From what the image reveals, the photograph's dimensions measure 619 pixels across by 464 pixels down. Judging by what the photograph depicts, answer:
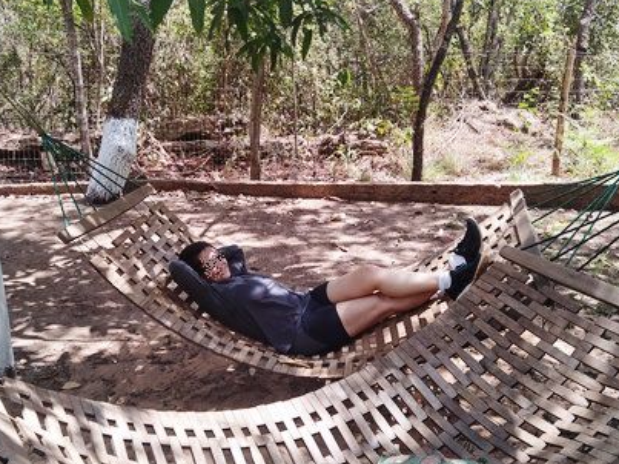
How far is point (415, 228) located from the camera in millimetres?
4987

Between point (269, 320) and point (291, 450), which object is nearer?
point (291, 450)

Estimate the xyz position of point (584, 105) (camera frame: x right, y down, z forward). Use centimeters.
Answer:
(282, -129, 757)

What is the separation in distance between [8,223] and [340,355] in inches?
143

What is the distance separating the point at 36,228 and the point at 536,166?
4298mm

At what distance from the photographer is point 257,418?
2163 millimetres

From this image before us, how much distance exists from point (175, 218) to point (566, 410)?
1922 millimetres

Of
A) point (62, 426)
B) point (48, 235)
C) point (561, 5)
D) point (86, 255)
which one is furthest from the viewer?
point (561, 5)

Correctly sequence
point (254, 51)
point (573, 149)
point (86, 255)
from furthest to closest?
point (573, 149) > point (254, 51) > point (86, 255)

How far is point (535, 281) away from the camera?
2.34 m

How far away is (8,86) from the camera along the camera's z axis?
731 cm

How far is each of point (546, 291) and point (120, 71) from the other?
156 inches

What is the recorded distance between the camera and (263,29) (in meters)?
3.33

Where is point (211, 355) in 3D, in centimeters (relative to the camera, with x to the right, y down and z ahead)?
(-44, 55, 320)

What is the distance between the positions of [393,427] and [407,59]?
20.2 feet

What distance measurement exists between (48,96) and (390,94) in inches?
136

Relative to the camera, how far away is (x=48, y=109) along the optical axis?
7370mm

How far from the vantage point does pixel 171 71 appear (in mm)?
7290

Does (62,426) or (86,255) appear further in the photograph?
(86,255)

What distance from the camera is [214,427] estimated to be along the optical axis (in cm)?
211

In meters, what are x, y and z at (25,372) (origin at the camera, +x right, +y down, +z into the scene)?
(-1.21, 0.60, 3.04)

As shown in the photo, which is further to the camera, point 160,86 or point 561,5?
point 561,5

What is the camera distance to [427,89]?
5740 mm
